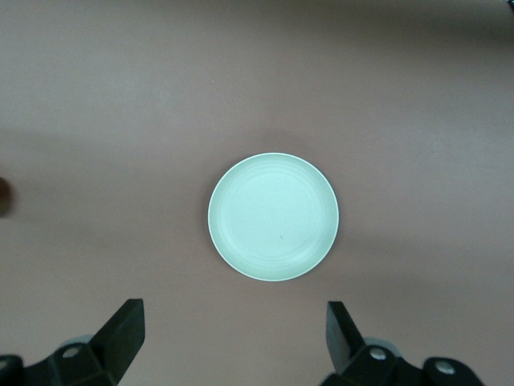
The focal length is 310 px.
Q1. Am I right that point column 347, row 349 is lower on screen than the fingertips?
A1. Yes.

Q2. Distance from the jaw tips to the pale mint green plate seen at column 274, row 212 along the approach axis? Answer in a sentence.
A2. The approach depth from the fingertips to the pale mint green plate is about 391 millimeters.

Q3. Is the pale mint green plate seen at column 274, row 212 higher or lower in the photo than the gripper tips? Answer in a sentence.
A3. In the photo, the pale mint green plate seen at column 274, row 212 appears higher than the gripper tips.

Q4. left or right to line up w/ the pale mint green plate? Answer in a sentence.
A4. In the photo, the pale mint green plate is found to the right of the gripper.

